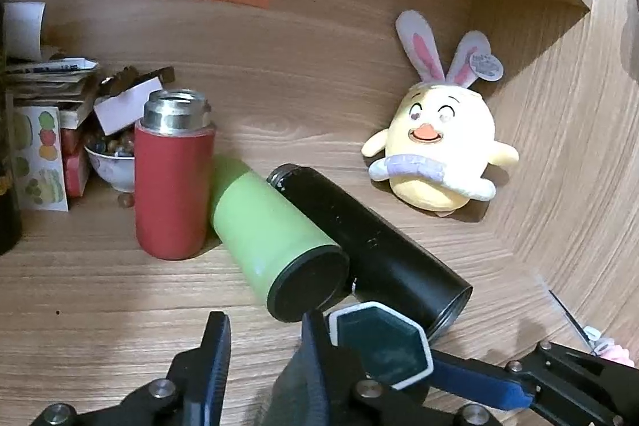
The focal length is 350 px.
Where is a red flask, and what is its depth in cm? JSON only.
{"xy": [175, 130], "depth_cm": 22.3}
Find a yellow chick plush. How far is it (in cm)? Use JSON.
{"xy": [439, 143], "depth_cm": 38.6}
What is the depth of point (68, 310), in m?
0.213
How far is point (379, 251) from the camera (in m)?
0.244
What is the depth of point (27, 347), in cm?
17.8
